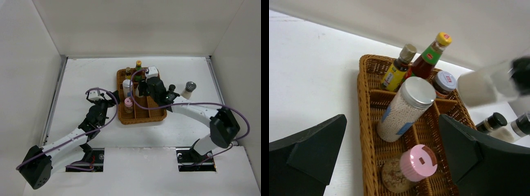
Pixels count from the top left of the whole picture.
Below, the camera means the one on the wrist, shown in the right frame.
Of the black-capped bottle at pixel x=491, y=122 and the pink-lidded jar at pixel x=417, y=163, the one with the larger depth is the black-capped bottle.
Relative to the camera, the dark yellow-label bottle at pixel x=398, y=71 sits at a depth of 0.35 meters.
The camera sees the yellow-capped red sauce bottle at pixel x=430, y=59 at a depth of 0.36 meters.
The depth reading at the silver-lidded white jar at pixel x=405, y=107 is 0.26 meters.
